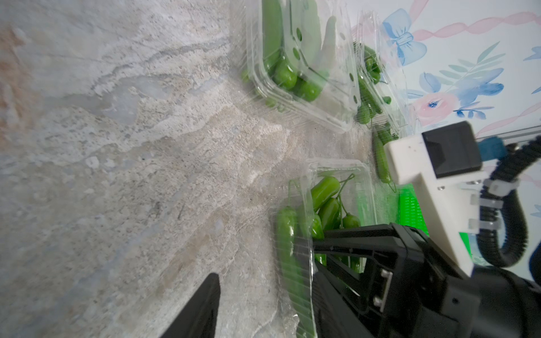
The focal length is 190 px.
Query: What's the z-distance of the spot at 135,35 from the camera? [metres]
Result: 0.129 m.
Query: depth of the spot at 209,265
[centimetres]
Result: 13.9 cm.
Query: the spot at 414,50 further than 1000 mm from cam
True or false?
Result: False.
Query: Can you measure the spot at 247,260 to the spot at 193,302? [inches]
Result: 3.6 in.
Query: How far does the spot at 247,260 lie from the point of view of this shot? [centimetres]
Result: 16.1 cm.
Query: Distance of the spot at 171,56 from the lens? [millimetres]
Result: 143 mm.
